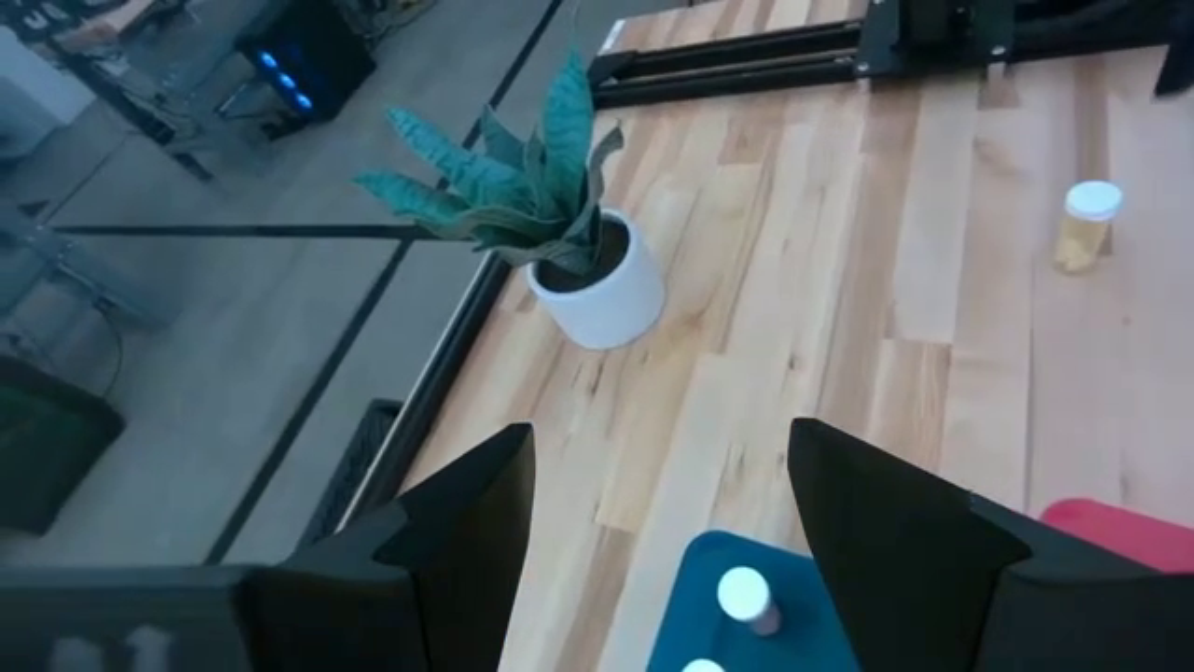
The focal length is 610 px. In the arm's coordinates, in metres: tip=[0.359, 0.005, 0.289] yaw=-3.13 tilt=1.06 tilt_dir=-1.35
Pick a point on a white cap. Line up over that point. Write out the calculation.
White cap: pixel (1092, 196)
Going straight down, the gripper lands: below the image
Offset right in the image ≈ 0.224 m
Offset up in the image ≈ 0.243 m
Image right, in the arm's axes = (cos(yaw), sin(yaw)) = (cos(-3.13), sin(-3.13)) = (-1.000, -0.012)
Image up, in the arm's axes = (-sin(yaw), cos(yaw)) = (0.012, -1.000)
Move = offset right × image right + offset up × image up = 0.224 × (-1.000, -0.012) + 0.243 × (0.012, -1.000) = (-0.221, -0.246) m
Goal = tip + move = (0.359, 0.005) + (-0.221, -0.246) = (0.138, -0.241) m
Distance to move = √((-0.221)² + (-0.246)²) = 0.331 m
Lined up before moving (within 0.02 m)? 0.331 ≥ 0.02, so no
